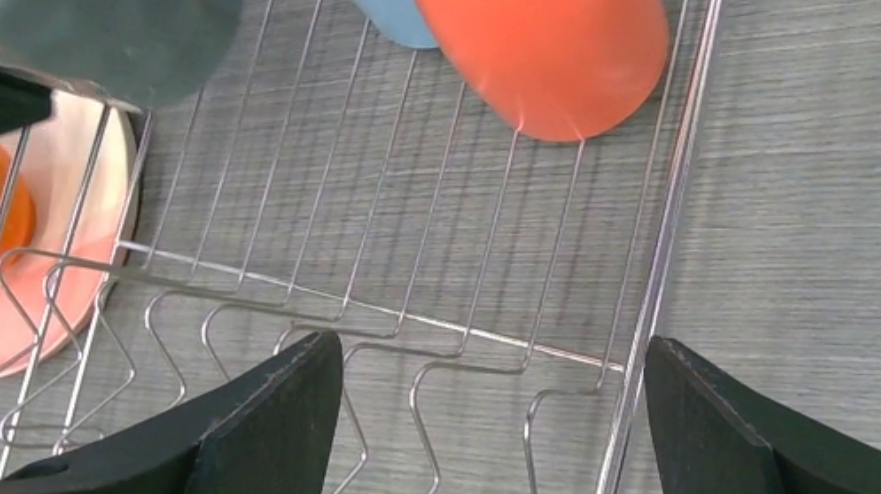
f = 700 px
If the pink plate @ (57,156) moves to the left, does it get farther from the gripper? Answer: Yes.
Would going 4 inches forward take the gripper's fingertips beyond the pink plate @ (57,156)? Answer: No.
